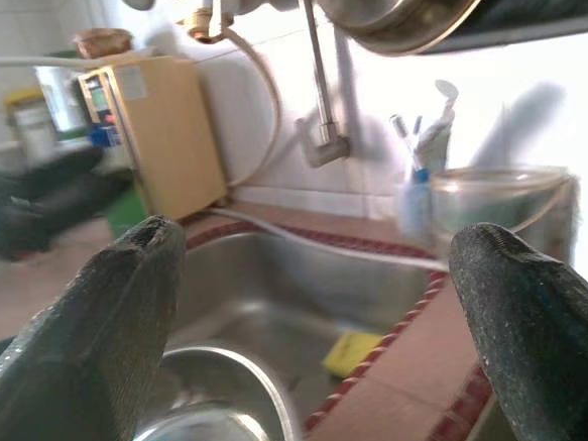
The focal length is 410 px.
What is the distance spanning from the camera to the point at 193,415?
0.196 m

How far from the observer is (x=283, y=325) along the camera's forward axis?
65.6cm

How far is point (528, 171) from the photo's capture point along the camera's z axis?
0.410 m

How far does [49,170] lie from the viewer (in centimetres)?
25.4

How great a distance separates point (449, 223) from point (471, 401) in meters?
0.169

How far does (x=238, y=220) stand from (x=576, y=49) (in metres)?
0.514

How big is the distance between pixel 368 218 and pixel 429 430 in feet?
1.225

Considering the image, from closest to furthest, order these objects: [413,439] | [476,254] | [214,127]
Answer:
[476,254] → [413,439] → [214,127]

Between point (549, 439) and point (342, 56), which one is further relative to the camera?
point (342, 56)

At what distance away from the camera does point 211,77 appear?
0.738 m

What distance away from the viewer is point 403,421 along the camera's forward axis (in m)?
0.265

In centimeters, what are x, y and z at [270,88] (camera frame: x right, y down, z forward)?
(-3.1, -18.0, 54.6)

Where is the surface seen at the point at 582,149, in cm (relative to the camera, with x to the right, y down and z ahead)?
(23.0, -5.6, 32.5)

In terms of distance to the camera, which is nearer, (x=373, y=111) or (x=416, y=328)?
(x=416, y=328)

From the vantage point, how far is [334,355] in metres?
0.531

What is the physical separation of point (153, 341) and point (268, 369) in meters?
0.107

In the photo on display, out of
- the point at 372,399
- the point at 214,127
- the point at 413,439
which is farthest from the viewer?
the point at 214,127

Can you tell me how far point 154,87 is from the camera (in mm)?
664

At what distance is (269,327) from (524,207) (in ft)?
1.433

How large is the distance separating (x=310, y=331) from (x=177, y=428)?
44.3 centimetres

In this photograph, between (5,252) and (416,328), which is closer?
(5,252)

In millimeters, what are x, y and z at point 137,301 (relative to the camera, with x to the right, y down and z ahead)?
(-27, 14, 70)

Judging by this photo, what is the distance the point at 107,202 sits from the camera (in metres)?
0.271
